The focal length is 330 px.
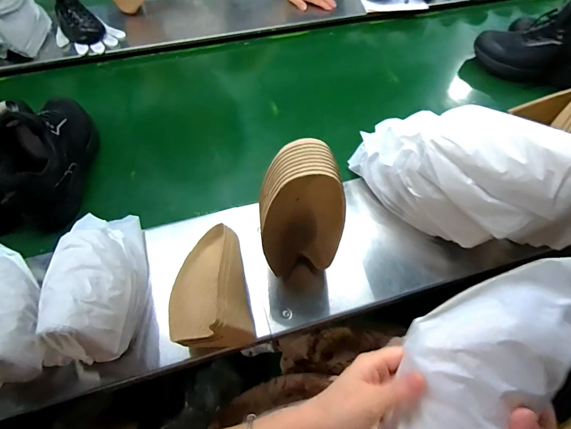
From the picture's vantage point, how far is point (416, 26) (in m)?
1.06

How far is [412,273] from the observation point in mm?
537

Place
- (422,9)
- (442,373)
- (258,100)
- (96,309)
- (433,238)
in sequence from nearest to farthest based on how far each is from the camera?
(442,373) < (96,309) < (433,238) < (258,100) < (422,9)

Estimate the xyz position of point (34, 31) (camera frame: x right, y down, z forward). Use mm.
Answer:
(-620, -453, 809)

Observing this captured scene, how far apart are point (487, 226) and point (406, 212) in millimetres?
120

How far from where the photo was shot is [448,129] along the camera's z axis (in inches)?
19.00

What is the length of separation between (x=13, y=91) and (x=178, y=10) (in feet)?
1.65

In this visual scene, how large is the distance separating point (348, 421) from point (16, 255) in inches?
19.15

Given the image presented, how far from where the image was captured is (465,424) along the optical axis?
265 millimetres

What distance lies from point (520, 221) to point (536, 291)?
0.775 ft

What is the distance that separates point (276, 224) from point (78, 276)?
0.842 feet

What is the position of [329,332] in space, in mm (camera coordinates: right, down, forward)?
(86, 230, 640)

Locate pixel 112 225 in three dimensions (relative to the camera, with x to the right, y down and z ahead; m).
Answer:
(-0.275, 0.017, 0.520)

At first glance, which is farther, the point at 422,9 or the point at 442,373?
the point at 422,9

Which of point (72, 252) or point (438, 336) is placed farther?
point (72, 252)

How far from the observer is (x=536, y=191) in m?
0.43

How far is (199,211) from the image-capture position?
24.81 inches

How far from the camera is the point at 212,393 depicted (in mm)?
951

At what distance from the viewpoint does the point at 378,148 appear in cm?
57.3

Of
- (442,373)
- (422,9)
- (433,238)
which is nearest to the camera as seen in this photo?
(442,373)

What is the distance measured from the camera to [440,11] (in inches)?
40.96

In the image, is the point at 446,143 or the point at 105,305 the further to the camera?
the point at 446,143

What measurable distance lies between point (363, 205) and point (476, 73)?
537mm
